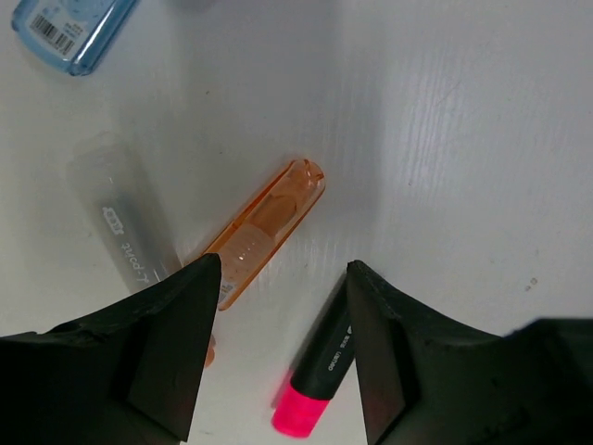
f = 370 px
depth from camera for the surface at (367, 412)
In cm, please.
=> 10.6
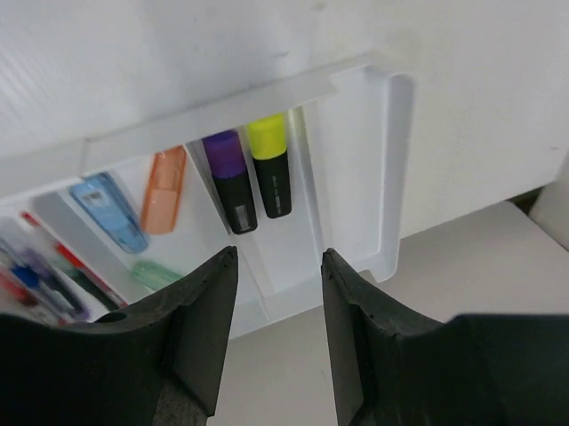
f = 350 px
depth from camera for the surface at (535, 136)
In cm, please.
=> 37.4
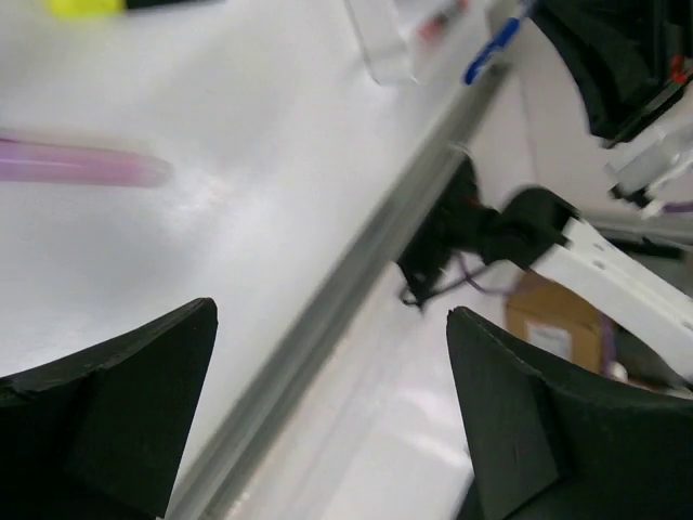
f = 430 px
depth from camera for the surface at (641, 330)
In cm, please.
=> 43.2
